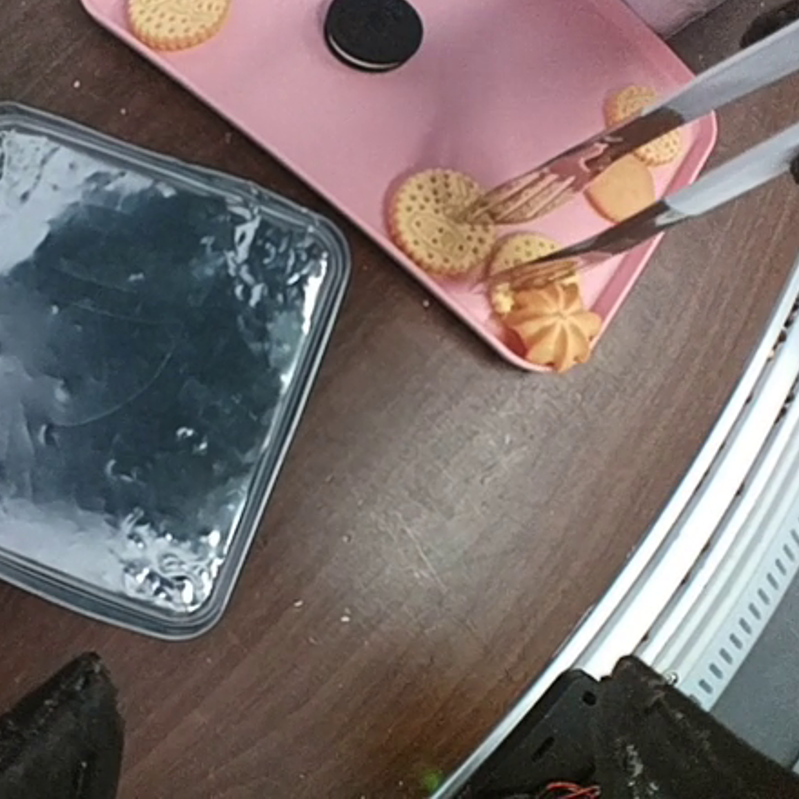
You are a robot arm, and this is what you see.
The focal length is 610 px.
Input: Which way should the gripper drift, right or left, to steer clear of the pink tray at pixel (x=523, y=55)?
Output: Left
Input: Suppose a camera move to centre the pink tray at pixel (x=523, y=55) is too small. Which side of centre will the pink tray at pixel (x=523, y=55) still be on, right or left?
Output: Right
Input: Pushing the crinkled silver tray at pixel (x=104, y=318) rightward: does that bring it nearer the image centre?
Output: Yes
